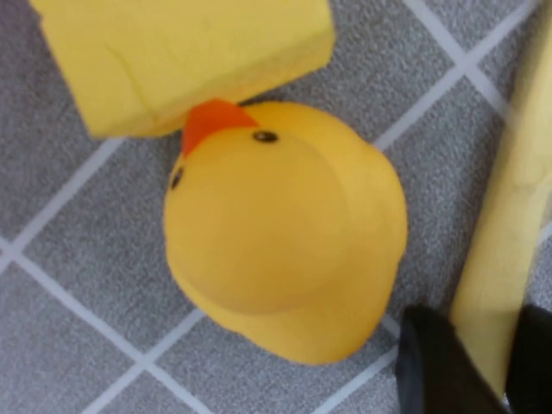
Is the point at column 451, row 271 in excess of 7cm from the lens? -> Yes
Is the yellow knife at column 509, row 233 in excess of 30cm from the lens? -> No
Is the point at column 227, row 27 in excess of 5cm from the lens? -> Yes
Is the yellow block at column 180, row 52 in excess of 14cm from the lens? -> No
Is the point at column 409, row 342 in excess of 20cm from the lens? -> No
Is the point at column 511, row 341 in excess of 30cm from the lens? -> No
